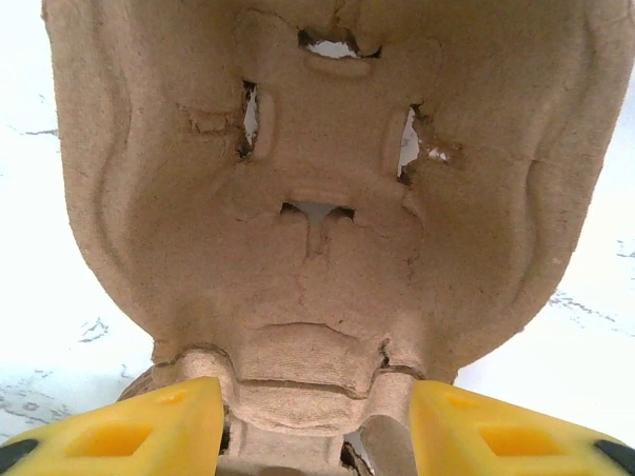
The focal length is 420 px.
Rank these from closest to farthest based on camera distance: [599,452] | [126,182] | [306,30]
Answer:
[599,452] < [126,182] < [306,30]

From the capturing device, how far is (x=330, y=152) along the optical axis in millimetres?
120

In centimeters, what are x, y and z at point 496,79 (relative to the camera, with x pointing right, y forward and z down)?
(3.9, 9.0, -3.4)

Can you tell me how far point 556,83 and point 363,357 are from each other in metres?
0.07

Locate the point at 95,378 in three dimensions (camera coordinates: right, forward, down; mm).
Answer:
(-85, 156, 54)

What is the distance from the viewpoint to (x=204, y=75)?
0.09 metres

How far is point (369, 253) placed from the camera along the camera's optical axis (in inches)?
4.51

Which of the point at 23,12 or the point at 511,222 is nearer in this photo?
the point at 511,222

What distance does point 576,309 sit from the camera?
0.15 m

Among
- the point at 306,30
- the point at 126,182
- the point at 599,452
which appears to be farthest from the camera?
the point at 306,30

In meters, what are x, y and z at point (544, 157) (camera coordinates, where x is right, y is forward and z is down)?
(0.045, 0.083, -0.016)

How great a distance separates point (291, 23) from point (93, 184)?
64 millimetres

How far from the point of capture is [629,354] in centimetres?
15.9

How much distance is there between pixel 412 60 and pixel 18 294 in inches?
5.96

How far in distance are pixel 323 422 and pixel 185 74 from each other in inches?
3.38

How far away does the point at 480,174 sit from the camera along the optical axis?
95mm

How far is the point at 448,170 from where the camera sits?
4.13 inches

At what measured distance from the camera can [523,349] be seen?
15.7 cm

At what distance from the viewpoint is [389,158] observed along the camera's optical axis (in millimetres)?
120

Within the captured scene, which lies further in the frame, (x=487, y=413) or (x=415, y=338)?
(x=415, y=338)

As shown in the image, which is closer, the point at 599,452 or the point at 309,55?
the point at 599,452

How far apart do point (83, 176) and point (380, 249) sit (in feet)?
0.25

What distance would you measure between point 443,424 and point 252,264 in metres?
0.06
